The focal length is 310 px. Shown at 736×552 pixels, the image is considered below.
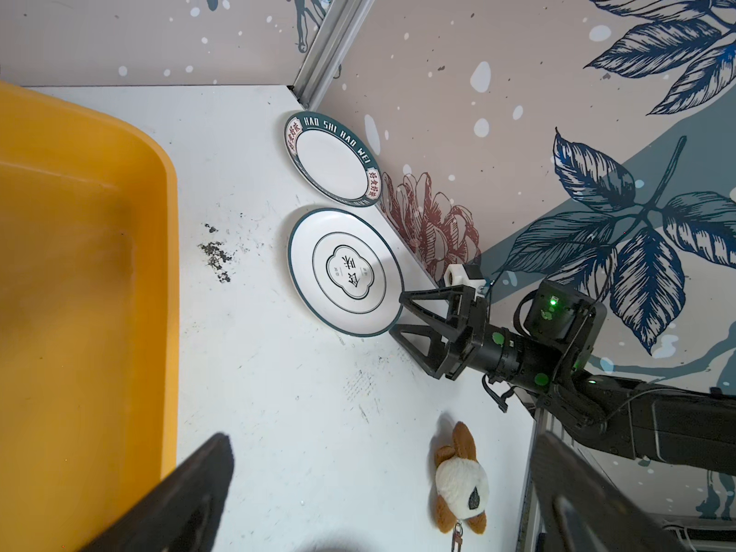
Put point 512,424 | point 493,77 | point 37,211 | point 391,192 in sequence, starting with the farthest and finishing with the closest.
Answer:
1. point 391,192
2. point 512,424
3. point 493,77
4. point 37,211

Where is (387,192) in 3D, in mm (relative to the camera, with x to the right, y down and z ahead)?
(39, -151, 594)

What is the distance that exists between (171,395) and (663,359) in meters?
0.608

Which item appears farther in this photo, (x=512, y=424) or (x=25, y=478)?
(x=512, y=424)

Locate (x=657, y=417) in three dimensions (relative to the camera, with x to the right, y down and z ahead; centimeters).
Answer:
(25.2, 11.5, 26.1)

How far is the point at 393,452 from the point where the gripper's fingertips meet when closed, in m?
0.300

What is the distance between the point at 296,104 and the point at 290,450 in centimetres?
49.3

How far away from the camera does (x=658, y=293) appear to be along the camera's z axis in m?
0.408

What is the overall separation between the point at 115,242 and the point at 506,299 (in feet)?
1.781

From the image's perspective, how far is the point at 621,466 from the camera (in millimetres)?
570

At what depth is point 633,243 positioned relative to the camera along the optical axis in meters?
0.399

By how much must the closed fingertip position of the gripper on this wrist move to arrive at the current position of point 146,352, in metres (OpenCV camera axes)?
(-0.172, 0.005, 0.150)

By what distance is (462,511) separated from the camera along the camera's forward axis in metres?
0.349

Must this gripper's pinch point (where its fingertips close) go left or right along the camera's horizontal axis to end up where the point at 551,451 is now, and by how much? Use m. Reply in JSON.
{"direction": "right", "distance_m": 0.048}

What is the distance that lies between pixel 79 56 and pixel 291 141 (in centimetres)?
23.2

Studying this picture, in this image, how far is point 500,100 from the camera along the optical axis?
420 mm

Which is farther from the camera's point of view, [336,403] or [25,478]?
[336,403]

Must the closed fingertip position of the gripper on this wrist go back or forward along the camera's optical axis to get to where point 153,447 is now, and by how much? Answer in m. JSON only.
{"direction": "forward", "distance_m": 0.107}

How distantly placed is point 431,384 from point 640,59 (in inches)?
17.26

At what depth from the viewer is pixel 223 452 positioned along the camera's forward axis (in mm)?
93

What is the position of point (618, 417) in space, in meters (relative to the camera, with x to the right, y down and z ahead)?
(0.232, 0.122, 0.279)

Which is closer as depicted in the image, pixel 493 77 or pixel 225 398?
pixel 225 398

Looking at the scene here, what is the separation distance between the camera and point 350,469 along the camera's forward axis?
1.057 ft

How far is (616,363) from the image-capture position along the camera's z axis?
1.573 feet

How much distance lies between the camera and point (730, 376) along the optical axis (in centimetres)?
39.9

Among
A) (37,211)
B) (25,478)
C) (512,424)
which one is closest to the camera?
(25,478)

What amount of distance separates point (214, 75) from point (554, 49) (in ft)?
1.507
